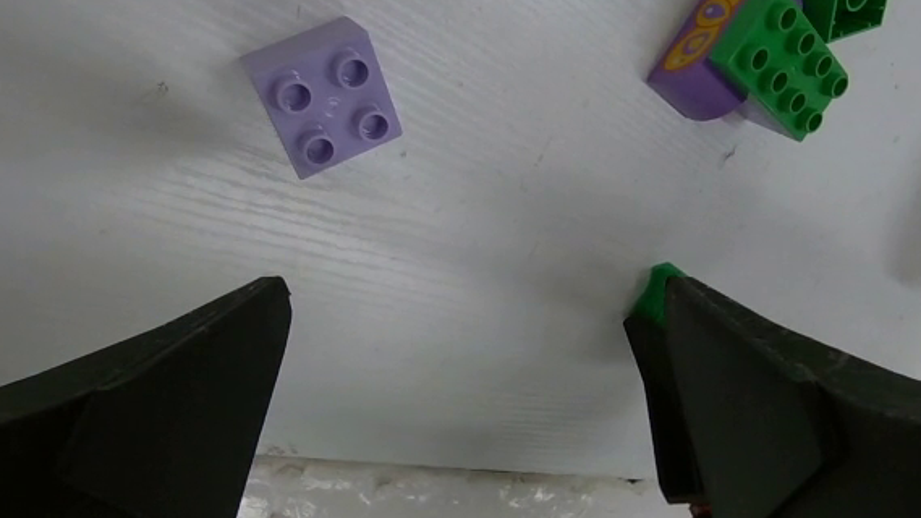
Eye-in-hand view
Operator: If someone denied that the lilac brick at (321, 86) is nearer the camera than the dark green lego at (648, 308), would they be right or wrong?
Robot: Wrong.
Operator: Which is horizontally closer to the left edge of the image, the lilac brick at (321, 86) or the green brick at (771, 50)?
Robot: The lilac brick.
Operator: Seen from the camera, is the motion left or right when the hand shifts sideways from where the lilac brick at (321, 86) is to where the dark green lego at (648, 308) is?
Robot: Right.
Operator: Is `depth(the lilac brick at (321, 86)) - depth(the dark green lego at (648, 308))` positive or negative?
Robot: Negative.
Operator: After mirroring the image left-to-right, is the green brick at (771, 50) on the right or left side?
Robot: Left.
